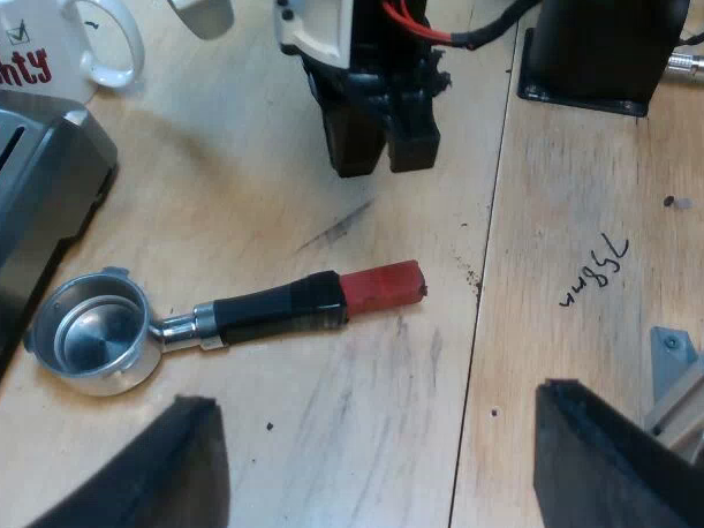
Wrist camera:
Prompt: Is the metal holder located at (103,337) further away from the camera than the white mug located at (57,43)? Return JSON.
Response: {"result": false}

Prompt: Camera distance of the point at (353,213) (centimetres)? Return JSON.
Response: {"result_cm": 45.6}

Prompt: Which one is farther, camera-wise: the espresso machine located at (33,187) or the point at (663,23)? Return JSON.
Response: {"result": "point at (663,23)"}

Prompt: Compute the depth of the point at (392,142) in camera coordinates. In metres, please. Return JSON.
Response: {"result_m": 0.304}

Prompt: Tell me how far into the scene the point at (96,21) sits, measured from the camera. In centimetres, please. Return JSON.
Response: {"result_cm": 56.5}

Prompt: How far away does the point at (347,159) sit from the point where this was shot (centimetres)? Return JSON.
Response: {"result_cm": 37.0}

